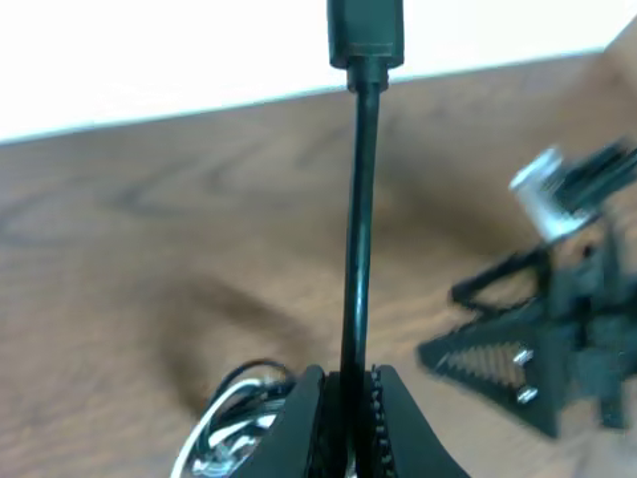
What depth would a depth sensor at the camera report for the point at (373, 263)? Roughly is fine.

Around 484mm.

From the camera, how far is the point at (266, 195)? Roughly is fine.

Maybe 493mm.

Distance of the point at (109, 230) from the lens? Roughly is fine.

Maybe 439mm.

I need the depth offset of the point at (12, 73) relative to the point at (357, 303), please. Roughly is fine.

Estimated 310mm.

I'm wondering how far the point at (12, 73) is from the point at (232, 335). Roughly is fine.

306mm or so.

